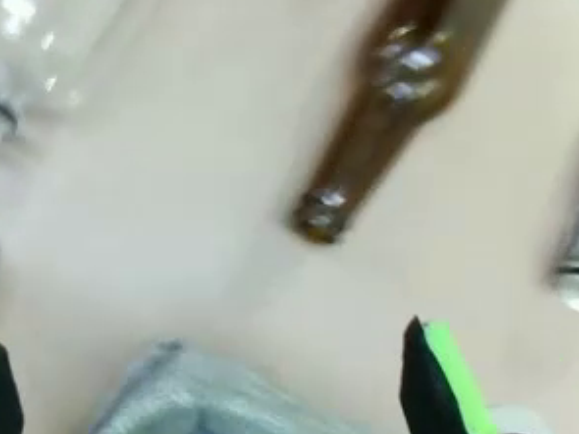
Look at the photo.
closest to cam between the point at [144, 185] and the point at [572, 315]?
the point at [144, 185]

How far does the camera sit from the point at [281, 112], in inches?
approx. 13 in

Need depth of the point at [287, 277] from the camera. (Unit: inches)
approx. 13 in

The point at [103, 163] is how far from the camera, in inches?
approx. 12 in

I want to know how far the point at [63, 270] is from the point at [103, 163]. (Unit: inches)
approx. 2 in

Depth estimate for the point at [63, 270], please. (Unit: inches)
approx. 12 in

